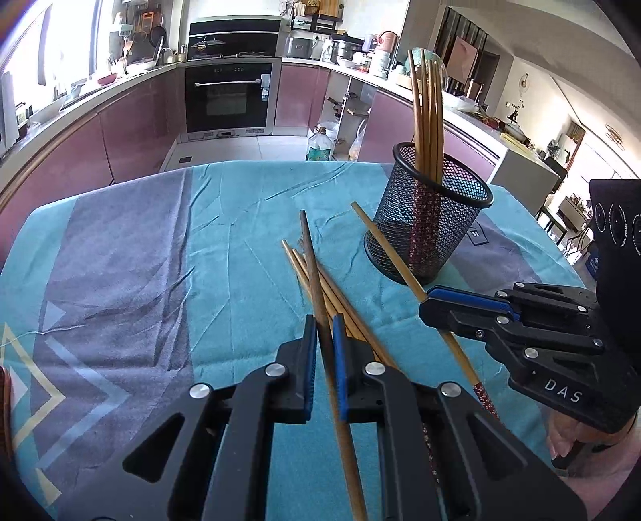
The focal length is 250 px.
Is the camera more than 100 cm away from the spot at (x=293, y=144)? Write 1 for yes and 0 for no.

1

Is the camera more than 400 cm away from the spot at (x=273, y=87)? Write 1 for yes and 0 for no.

0

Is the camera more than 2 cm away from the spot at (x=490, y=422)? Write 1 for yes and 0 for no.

1

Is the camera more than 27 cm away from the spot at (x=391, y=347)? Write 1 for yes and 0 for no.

0

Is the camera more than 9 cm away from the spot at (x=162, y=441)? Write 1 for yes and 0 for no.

0

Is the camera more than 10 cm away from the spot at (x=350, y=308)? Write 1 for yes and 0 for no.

1

